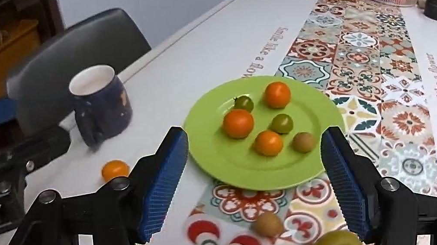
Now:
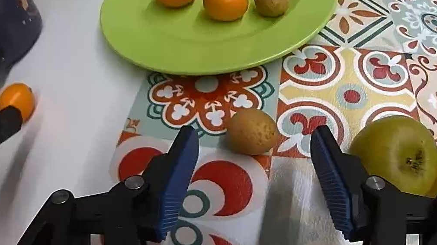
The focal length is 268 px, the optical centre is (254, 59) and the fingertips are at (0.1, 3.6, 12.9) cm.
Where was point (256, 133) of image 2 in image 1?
[271, 225]
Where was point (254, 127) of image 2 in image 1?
[271, 222]
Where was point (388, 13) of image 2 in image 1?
[378, 158]
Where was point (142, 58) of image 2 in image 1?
[210, 169]
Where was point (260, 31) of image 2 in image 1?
[287, 167]
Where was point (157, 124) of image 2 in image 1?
[215, 209]
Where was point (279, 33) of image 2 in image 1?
[298, 170]
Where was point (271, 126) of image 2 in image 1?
[280, 223]
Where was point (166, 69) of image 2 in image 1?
[226, 181]
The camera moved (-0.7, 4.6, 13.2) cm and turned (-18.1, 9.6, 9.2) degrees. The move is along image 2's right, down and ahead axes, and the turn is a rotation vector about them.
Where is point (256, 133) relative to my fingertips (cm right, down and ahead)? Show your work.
In image 1: (271, 225)
Lens distortion: too large to triangulate
Estimated depth ≈ 13.5 cm
Right of the camera = (x - centre x) × depth / focal length = (256 - 254) × 13.5 / 268 = 0.1 cm
Down from the camera = (y - centre y) × depth / focal length = (133 - 59) × 13.5 / 268 = 3.7 cm
From the fingertips = (right, down, depth) - fingertips = (0.1, 3.7, 13.5) - (0.1, 3.6, 12.9) = (0.0, 0.1, 0.6) cm
Between the fingers? maybe
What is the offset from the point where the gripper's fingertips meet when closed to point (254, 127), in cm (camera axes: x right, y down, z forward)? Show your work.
In image 1: (271, 222)
Lens distortion: too large to triangulate
Estimated depth ≈ 13.5 cm
Right of the camera = (x - centre x) × depth / focal length = (254 - 254) × 13.5 / 268 = 0.0 cm
Down from the camera = (y - centre y) × depth / focal length = (127 - 59) × 13.5 / 268 = 3.4 cm
From the fingertips = (right, down, depth) - fingertips = (0.0, 3.4, 13.5) - (0.1, 3.6, 12.9) = (-0.1, -0.2, 0.6) cm
Between the fingers? maybe
